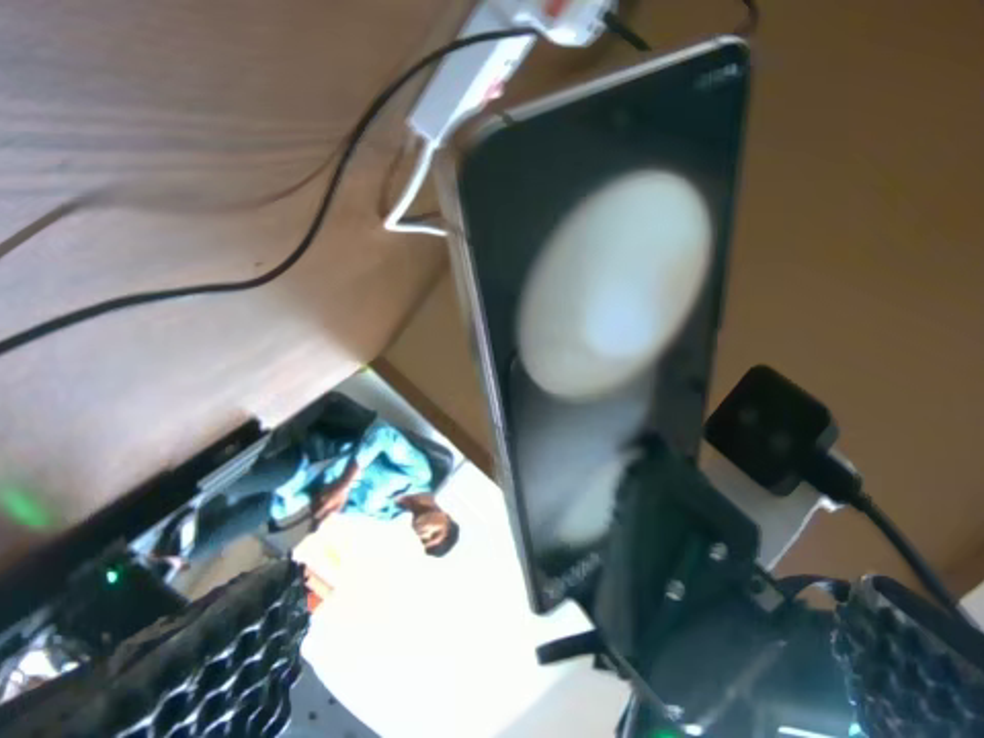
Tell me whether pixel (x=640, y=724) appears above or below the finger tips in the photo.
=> below
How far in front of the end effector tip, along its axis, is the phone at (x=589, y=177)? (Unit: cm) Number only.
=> 6.3
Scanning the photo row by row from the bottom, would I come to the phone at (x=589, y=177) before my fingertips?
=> no
